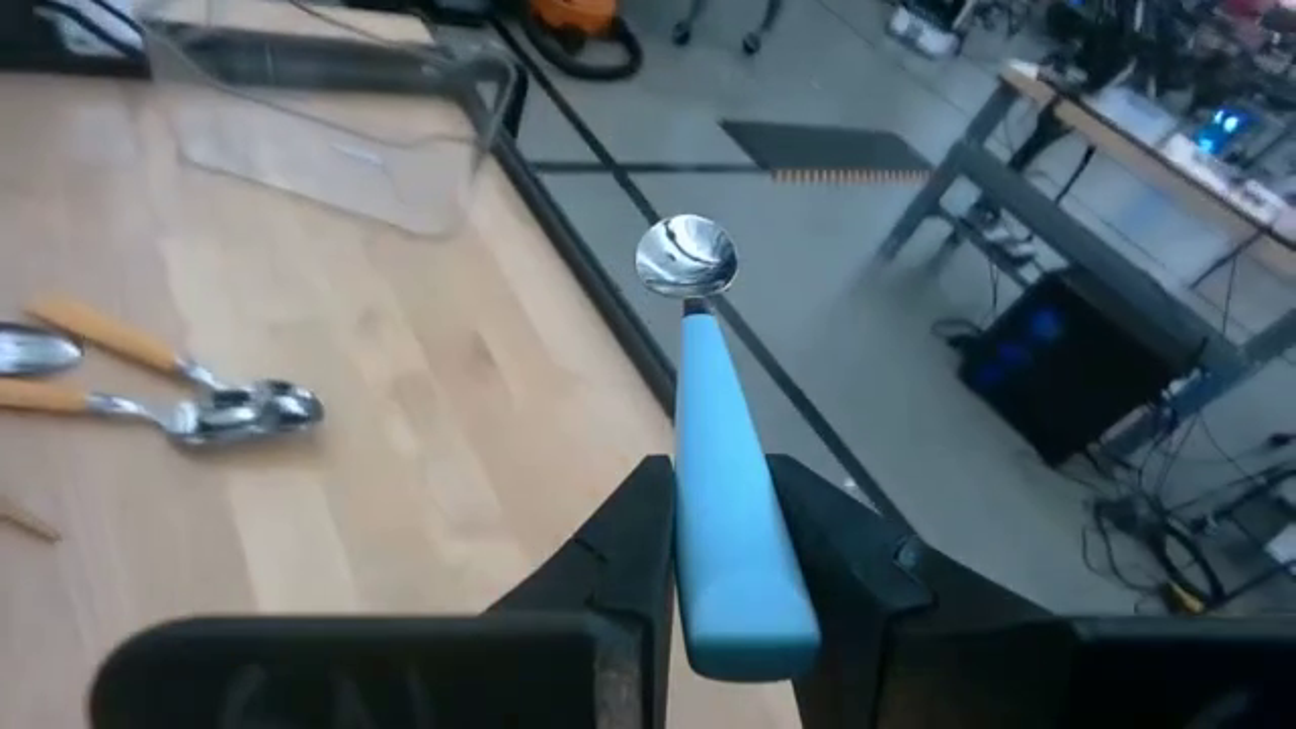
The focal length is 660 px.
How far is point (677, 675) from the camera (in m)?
0.382
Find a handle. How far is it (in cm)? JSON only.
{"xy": [69, 314], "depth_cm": 39.0}
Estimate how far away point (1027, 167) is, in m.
2.711
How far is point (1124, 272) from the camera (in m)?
2.195
